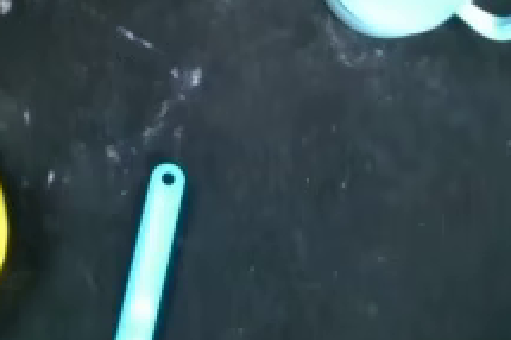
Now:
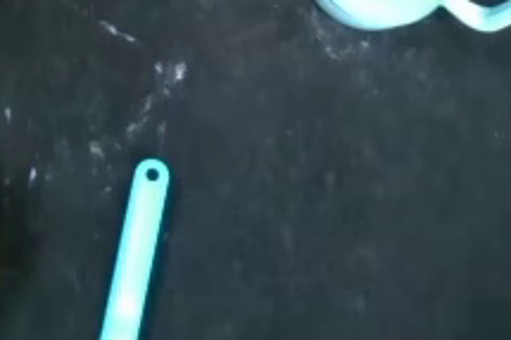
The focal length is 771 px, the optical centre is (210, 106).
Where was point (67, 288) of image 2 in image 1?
[83, 290]
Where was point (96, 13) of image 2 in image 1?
[114, 18]
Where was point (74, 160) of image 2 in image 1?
[91, 164]
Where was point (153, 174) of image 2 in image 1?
[168, 179]
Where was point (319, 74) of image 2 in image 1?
[333, 82]
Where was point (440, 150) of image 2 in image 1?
[453, 158]
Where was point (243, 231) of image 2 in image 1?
[257, 236]
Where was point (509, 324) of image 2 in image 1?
out of view
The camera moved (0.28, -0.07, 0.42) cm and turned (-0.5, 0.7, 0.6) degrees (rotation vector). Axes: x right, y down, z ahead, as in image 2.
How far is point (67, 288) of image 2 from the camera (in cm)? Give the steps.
Match in image 1: (83, 290)
Lens distortion: small
With the camera's turn undone = (83, 290) rotated by (0.5, -0.7, -0.6) degrees = (75, 285)
Parallax in x = 75 - 67 = 8 px, too small to triangulate
Estimated depth: about 31.1 cm
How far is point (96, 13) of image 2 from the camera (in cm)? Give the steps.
Match in image 1: (114, 18)
Lens distortion: small
With the camera's turn undone = (114, 18) rotated by (0.5, -0.7, -0.6) degrees = (103, 12)
Parallax in x = 103 - 96 = 7 px, too small to triangulate
Estimated depth: about 34.8 cm
